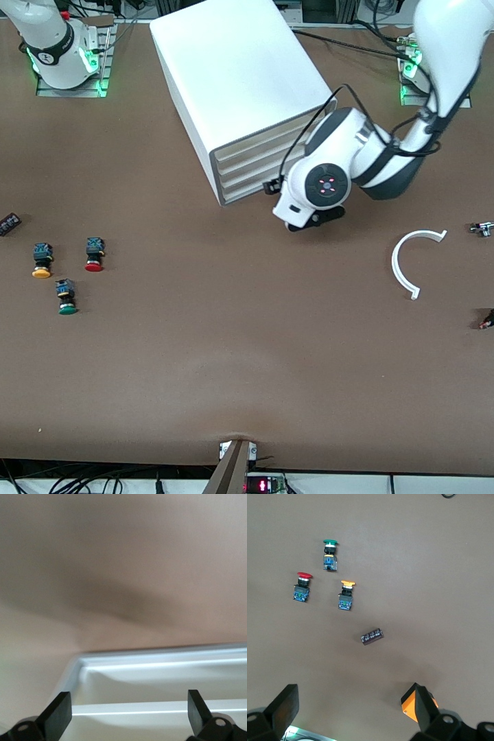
Along the gripper's pointing direction, the white drawer located at <182, 680> lies ahead of the fingertips by 10.6 cm.
With the gripper as reference, the white drawer located at <182, 680> sits to the right.
